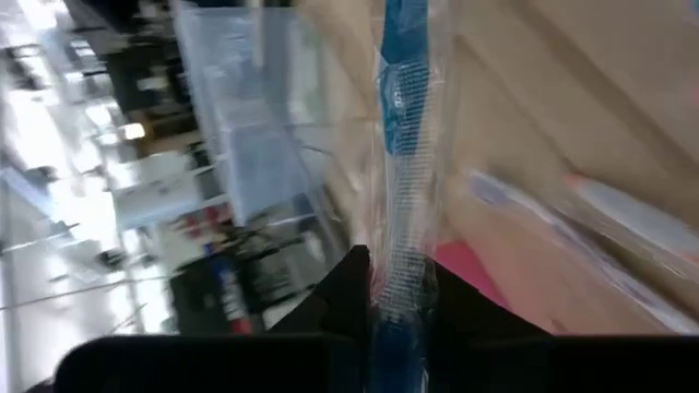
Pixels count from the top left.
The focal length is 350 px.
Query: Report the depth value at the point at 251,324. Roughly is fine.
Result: about 302 cm
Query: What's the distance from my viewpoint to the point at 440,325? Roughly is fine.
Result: about 7 cm
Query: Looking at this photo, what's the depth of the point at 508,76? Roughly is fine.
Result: about 21 cm
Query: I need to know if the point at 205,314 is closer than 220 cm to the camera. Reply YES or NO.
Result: NO
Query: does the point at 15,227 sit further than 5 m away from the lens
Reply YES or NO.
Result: NO
